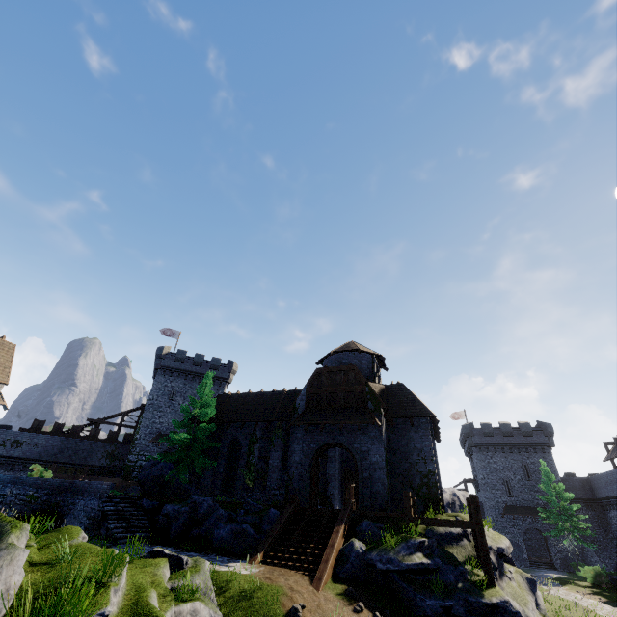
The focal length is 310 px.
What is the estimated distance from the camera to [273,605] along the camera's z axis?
962cm

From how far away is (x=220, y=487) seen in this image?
24250mm

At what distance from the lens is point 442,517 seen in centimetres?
1766

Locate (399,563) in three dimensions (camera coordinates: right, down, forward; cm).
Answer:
(357, 998, 1208)

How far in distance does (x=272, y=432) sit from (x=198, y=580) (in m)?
15.9

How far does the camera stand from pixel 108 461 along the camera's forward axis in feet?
125

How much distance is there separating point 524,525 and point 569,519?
10.1 meters

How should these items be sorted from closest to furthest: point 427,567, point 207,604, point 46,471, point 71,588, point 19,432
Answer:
point 71,588 → point 207,604 → point 427,567 → point 46,471 → point 19,432

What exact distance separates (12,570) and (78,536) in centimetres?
412

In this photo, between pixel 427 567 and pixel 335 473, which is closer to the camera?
pixel 427 567

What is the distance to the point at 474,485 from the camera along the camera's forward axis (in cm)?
4828

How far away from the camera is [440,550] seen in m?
13.7

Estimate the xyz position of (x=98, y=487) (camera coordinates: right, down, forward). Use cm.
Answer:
(-1187, 1013, 1747)

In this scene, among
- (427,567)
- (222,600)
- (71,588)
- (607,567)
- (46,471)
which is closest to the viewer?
(71,588)

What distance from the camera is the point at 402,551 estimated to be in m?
12.5

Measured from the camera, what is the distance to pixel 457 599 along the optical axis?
11594 mm

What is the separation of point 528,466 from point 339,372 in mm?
39594

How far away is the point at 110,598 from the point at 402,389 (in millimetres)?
21661

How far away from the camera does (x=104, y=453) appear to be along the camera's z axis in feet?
125

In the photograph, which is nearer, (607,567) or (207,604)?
(207,604)

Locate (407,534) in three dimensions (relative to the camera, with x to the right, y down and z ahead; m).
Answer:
(4.44, 10.17, 13.88)

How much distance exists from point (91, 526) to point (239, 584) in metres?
11.1

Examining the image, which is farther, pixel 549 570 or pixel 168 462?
pixel 549 570
